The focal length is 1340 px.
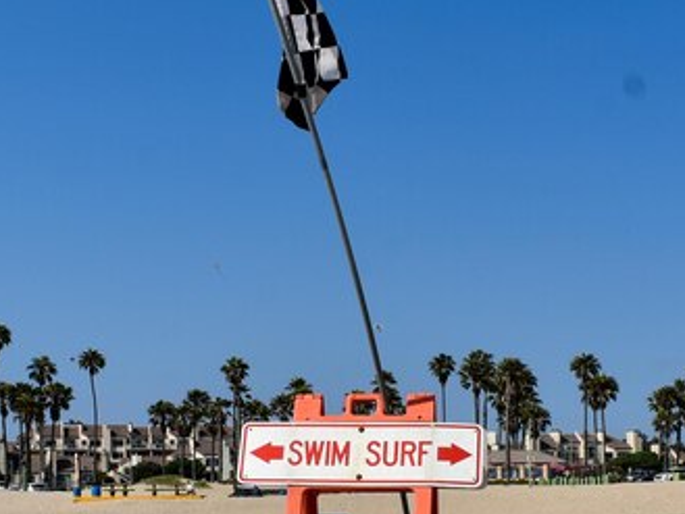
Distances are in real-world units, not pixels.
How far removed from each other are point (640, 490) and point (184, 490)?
28.3 metres

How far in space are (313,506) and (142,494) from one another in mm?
71594

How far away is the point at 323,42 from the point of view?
1113cm

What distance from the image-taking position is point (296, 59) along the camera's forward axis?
36.4 feet

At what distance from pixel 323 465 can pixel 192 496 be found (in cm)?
6370

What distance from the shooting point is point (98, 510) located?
55.5m

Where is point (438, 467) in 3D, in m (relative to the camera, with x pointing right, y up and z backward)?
(0.70, -1.54, -9.78)

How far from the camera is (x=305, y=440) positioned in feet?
32.8

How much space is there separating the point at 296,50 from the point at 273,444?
3.31 m

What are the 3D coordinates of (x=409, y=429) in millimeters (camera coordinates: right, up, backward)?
(495, -1282, -9896)

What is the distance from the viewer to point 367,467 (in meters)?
9.86

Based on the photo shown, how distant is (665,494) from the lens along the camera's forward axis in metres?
58.1

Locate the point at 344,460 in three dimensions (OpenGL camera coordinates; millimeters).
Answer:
(16, -1511, -9892)

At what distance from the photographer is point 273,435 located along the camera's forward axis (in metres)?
10.0

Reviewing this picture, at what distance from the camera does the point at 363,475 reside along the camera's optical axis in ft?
32.2

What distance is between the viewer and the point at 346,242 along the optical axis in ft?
34.9

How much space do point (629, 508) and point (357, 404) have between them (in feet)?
130
